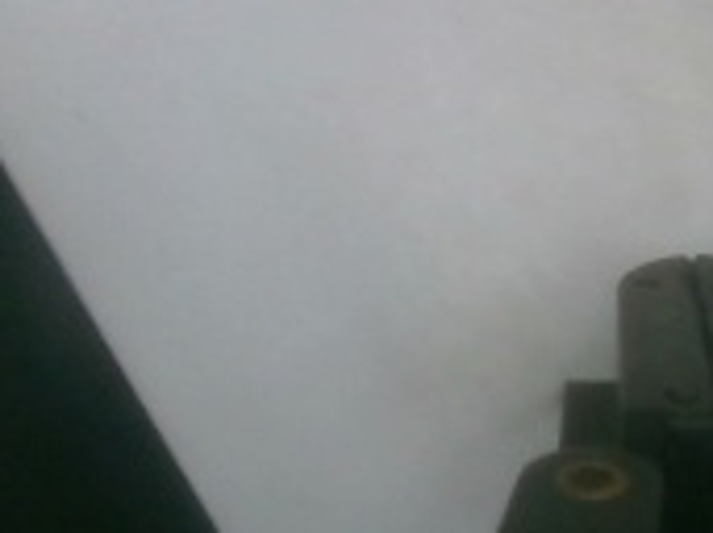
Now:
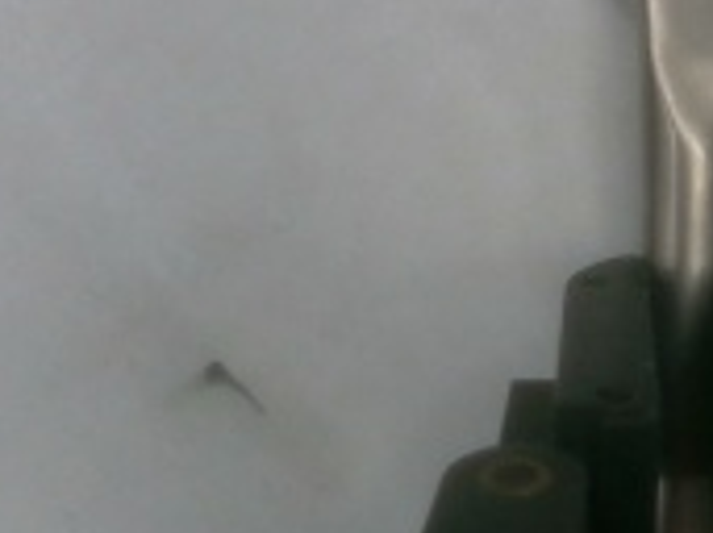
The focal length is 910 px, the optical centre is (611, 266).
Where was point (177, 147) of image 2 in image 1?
[550, 167]
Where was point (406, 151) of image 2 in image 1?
out of view
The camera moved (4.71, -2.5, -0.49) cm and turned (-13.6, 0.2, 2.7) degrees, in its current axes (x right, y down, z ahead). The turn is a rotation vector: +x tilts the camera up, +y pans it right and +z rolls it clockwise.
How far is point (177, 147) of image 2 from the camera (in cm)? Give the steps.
Same point in image 1: (550, 167)
Lens distortion: small
Without the rotation = (550, 167) rotated by (13.6, -0.2, -2.7) degrees = (533, -58)
Parallax in x = 533 - 177 = 356 px
Pixels from centre = 533 - 611 = -78 px
Depth = (focal length × move right - pixels from centre × move ahead) / parallax = (910 × 4.71 - (-78) × (-0.49)) / 356 = (4286.1 - 38.22) / 356 = 4247.88 / 356 = 11.9 cm
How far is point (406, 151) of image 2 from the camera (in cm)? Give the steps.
Same point in image 1: out of view, so can't triangulate
Depth by eye ≈ 11.7 cm
